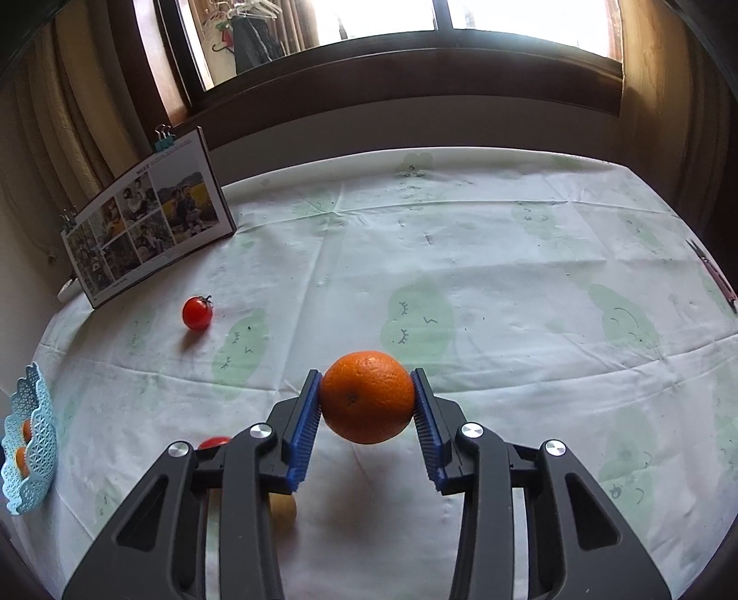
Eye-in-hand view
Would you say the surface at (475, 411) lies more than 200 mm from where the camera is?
no

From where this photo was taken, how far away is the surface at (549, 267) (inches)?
about 7.0 in

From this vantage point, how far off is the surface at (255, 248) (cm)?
about 26.9 cm

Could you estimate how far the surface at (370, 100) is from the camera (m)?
about 0.497 m

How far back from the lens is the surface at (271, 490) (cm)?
about 6.1 cm

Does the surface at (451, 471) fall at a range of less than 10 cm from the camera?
yes

